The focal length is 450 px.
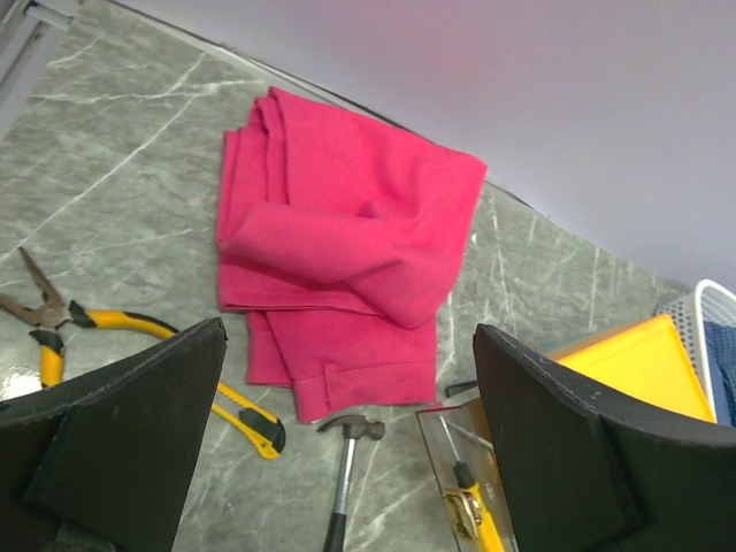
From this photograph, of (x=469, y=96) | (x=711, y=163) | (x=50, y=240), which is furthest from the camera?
(x=711, y=163)

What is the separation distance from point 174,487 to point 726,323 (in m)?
0.98

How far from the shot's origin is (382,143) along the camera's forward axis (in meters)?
0.52

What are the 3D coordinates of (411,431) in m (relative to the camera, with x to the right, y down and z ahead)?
(0.047, 0.159, 0.468)

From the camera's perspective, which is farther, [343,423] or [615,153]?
[615,153]

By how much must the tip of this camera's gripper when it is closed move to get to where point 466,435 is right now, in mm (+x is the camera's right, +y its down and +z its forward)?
(82, 101, 191)

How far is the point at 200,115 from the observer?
0.46m

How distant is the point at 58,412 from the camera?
0.236 feet

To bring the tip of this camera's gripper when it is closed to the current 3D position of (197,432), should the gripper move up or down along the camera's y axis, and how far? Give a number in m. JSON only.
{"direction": "down", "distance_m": 0.026}

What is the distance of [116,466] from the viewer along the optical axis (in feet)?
0.28

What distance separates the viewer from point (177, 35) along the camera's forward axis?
47.7 centimetres

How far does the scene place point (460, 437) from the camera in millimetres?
346

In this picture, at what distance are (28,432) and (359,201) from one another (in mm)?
449

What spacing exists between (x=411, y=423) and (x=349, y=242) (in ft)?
0.68

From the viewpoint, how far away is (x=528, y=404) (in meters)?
0.10

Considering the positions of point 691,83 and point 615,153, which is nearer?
point 691,83

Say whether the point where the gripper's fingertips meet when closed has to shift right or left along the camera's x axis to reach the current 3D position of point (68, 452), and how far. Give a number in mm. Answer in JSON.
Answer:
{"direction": "left", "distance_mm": 42}

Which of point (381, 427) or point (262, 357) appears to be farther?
point (381, 427)

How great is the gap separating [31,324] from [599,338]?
1.679 feet

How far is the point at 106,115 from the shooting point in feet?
1.35

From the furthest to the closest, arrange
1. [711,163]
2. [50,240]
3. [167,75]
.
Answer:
1. [711,163]
2. [167,75]
3. [50,240]

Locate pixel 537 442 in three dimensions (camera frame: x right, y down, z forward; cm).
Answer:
(3.6, 3.5, 9.5)

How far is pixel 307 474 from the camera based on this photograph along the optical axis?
1.317 ft

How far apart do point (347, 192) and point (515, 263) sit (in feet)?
0.93

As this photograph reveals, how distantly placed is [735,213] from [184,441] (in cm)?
80.9

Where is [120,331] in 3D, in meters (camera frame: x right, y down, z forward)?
(-0.200, 0.043, 0.363)

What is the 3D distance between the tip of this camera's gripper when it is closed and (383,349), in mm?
310
